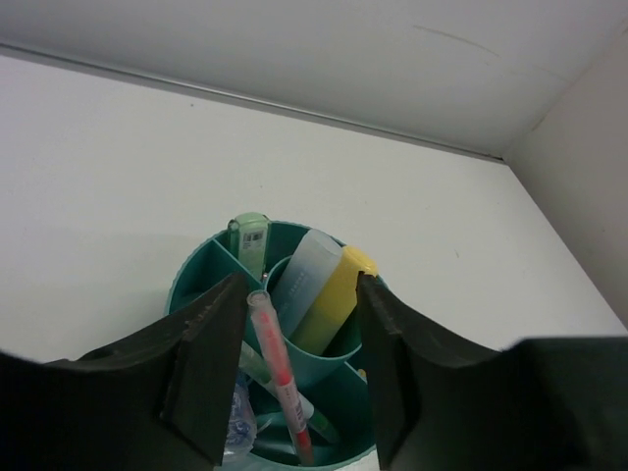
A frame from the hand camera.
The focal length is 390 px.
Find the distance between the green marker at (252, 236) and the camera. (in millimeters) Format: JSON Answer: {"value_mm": 237}
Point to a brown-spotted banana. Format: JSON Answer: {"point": null}
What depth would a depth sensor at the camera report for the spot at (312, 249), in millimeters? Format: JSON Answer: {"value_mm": 204}
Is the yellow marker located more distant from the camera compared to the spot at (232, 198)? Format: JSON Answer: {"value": false}
